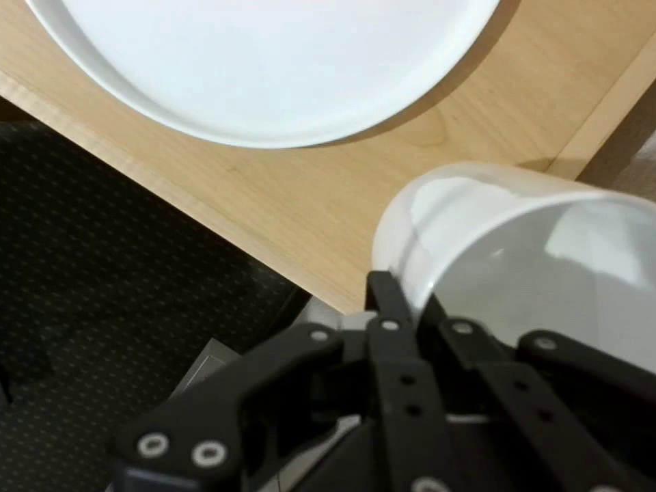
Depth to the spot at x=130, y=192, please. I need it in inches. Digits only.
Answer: 39.9
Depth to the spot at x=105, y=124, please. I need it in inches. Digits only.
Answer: 10.7
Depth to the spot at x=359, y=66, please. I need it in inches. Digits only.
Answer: 10.6
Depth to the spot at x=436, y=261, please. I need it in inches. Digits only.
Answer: 5.7
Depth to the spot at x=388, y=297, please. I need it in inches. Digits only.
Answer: 5.8
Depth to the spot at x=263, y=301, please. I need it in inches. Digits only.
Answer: 43.5
